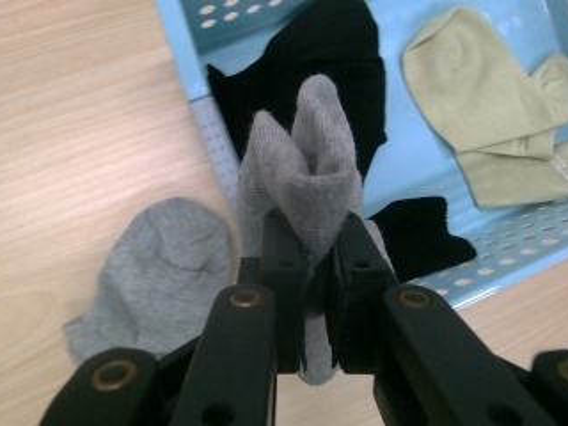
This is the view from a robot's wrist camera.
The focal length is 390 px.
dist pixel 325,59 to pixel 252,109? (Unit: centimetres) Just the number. 5.8
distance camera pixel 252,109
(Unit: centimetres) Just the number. 23.6
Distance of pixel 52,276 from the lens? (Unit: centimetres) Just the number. 24.7
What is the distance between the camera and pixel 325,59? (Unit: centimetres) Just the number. 24.7
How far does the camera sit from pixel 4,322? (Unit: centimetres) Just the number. 24.3
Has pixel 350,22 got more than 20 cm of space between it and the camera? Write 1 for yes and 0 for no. 1
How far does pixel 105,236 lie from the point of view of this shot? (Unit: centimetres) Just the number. 25.2
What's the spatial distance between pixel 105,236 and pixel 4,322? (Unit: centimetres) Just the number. 8.4
